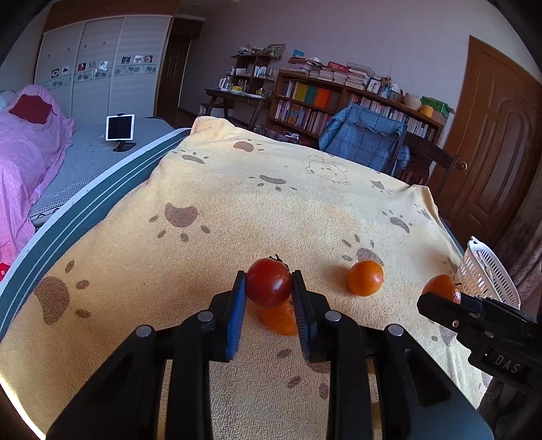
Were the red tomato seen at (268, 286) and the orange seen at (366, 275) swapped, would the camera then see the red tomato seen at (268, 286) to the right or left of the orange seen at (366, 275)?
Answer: right
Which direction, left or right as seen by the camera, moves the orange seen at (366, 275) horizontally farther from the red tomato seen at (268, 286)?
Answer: right
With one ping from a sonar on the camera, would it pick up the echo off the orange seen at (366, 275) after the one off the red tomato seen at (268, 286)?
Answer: yes
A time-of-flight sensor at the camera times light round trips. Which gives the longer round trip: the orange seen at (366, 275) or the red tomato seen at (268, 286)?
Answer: the orange
